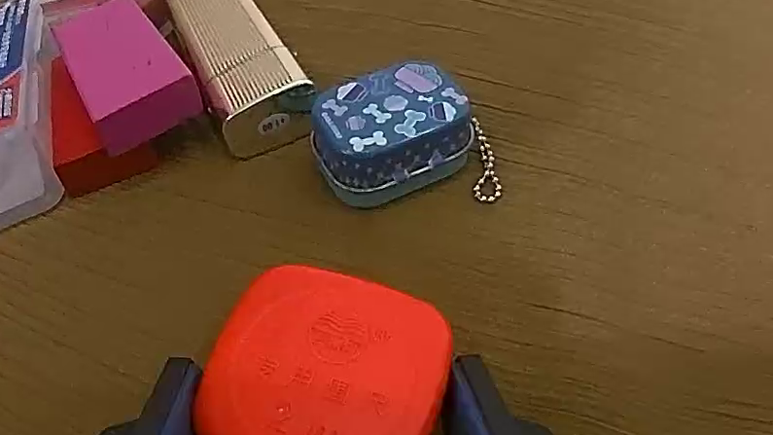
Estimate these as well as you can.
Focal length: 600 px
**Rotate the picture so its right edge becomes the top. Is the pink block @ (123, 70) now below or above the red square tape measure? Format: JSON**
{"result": "below"}

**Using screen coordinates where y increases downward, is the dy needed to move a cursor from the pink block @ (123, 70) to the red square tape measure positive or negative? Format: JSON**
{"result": "positive"}

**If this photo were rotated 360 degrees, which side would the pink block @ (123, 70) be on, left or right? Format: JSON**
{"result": "left"}

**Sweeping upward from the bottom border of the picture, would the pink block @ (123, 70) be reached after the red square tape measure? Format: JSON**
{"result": "yes"}

